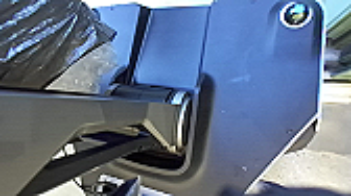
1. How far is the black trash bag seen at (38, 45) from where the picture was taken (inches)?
Roughly 8.8 inches.
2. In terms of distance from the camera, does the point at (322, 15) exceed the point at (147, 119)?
yes
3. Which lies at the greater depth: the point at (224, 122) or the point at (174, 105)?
The point at (224, 122) sits farther back.
